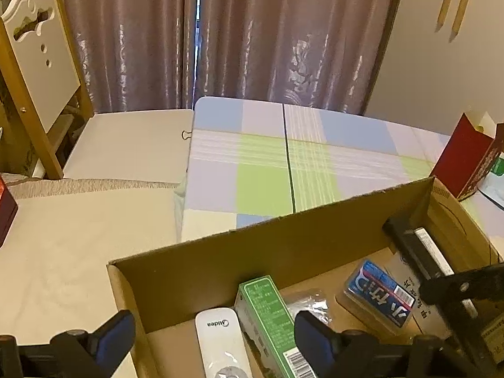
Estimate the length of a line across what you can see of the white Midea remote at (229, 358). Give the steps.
Physical span ~ 4.1 cm
Opposite edges: (203, 365), (247, 355)
Apparent span = sqrt((247 - 203)**2 + (365 - 355)**2) = 45 px
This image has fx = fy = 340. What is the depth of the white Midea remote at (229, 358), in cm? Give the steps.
Depth = focal length * physical span / apparent span = 340 * 4.1 / 45 = 31.0 cm
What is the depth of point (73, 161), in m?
0.961
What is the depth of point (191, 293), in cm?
28.3
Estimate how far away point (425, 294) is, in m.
0.203
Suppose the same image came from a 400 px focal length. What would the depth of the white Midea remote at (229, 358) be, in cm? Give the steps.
Depth = focal length * physical span / apparent span = 400 * 4.1 / 45 = 36.4 cm
